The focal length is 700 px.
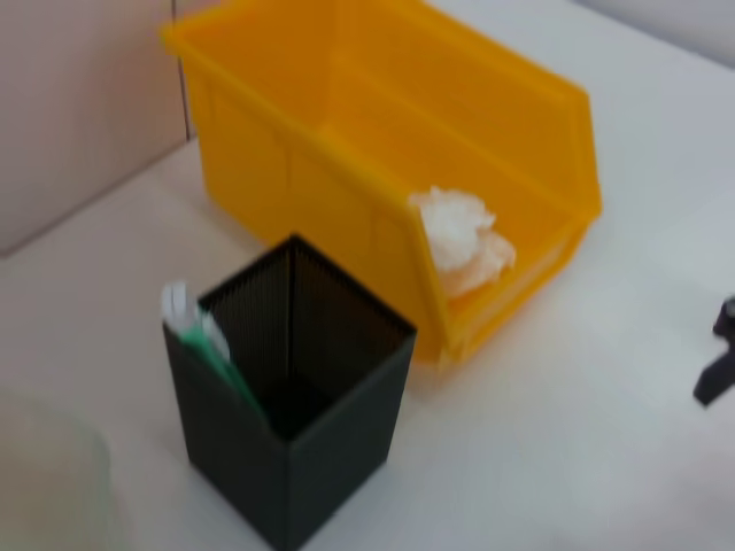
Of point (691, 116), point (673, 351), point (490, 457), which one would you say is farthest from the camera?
point (691, 116)

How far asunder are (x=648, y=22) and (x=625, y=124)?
0.166 meters

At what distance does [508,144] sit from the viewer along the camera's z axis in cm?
40.8

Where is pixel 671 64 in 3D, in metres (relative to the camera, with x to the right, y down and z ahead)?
(0.273, -0.188, 0.620)

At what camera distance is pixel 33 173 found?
1.326 ft

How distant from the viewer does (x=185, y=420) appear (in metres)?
0.311

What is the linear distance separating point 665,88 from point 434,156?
26.6 cm

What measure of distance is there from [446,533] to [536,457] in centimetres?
6.5

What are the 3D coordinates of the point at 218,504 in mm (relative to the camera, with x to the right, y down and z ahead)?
(-67, 107, 333)

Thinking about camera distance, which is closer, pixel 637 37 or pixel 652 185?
pixel 652 185

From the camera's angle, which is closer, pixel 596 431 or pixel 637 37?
pixel 596 431

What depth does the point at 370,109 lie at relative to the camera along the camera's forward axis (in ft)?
1.551

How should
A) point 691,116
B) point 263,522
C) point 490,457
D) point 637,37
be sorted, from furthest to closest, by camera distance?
point 637,37
point 691,116
point 490,457
point 263,522

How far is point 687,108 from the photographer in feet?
1.899

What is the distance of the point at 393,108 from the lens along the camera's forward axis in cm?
45.7

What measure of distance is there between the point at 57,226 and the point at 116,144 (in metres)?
0.063

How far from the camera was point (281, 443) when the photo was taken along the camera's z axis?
0.240 meters

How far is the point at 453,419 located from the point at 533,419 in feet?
0.143

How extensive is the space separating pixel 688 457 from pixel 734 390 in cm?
5.8

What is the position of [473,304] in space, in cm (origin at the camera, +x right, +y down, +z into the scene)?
(5.6, 1.3, 34.4)

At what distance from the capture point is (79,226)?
1.432ft

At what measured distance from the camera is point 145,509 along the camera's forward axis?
32.9 cm

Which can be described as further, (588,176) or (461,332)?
(588,176)
